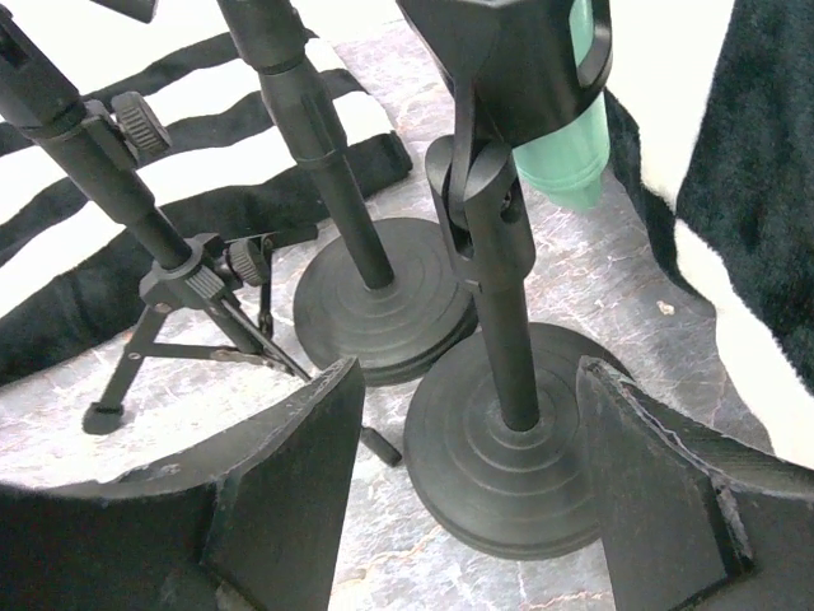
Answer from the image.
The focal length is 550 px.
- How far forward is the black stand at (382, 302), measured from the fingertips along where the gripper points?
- ~10.7cm
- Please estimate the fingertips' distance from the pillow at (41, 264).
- ~33.3cm
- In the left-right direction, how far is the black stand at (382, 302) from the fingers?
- Left: 4.8cm
